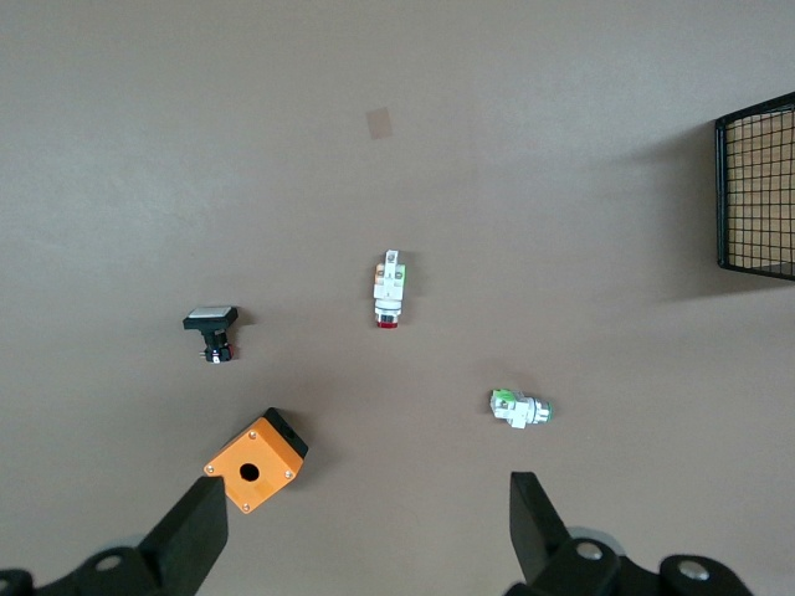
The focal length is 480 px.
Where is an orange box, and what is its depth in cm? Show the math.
Position in the image: (261, 460)
Endpoints: (237, 437), (280, 488)
Size in the image = sqrt((280 - 237)^2 + (488 - 437)^2) = 67 px
Physical size: about 7.3 cm
Distance from the camera = focal length * physical size / size in the image = 480 * 7.3 / 67 = 52.3 cm
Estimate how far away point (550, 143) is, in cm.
49.9
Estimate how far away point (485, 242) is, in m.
0.522
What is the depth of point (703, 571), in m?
0.094
